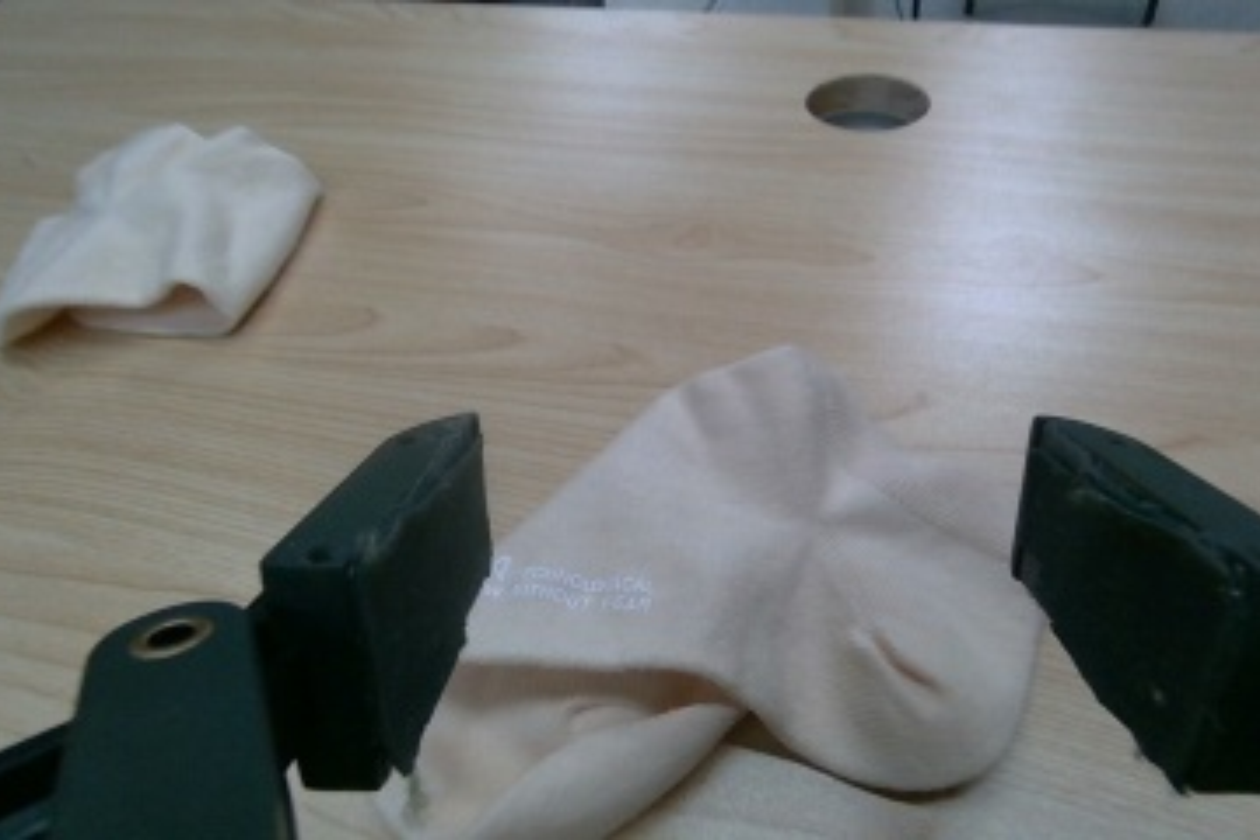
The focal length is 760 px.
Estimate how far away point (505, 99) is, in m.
0.336
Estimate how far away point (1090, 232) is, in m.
0.244
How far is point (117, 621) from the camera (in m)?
0.173
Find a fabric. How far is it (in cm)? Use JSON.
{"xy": [159, 257], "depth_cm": 23.7}
